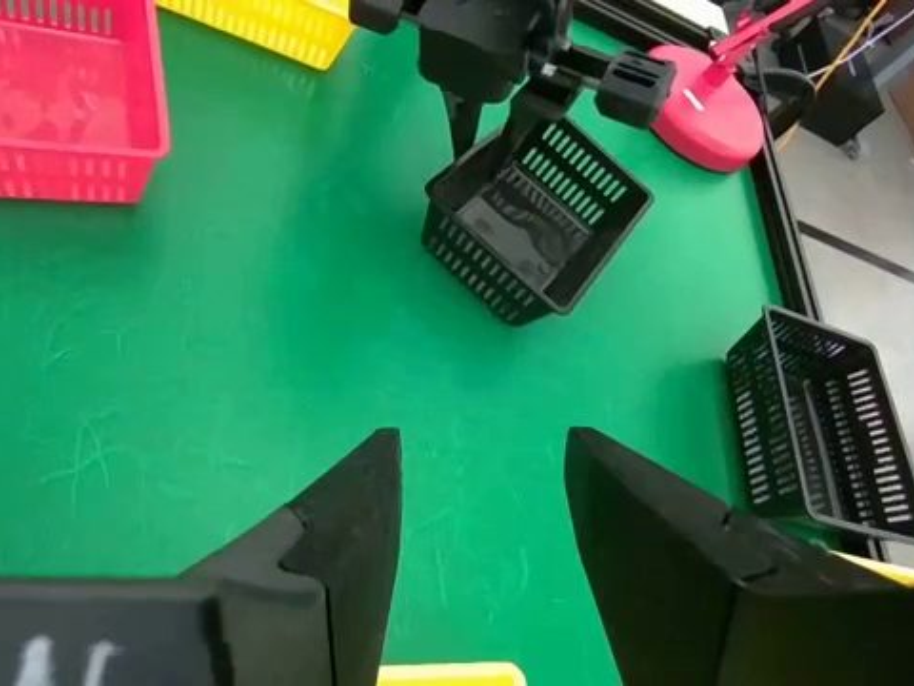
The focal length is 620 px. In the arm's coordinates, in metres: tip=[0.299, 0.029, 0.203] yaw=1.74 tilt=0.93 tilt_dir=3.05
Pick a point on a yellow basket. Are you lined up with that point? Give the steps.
Yellow basket: at (296, 27)
Going straight down, the gripper lands at: (293, 605)
Offset right in the picture ≈ -0.046 m
Offset up in the picture ≈ 0.345 m
Picture right, in the arm's axes = (cos(yaw), sin(yaw)) = (cos(1.74), sin(1.74)) = (-0.168, 0.986)
Picture up, in the arm's axes = (-sin(yaw), cos(yaw)) = (-0.986, -0.168)
Move = offset right * picture right + offset up * picture up = -0.046 * (-0.168, 0.986) + 0.345 * (-0.986, -0.168) = (-0.332, -0.103) m
Target = tip + move = (0.299, 0.029) + (-0.332, -0.103) = (-0.033, -0.074) m
Length of the move = sqrt((-0.332)^2 + (-0.103)^2) = 0.348 m
Lined up (within 0.02 m)? 0.348 >= 0.02, so no
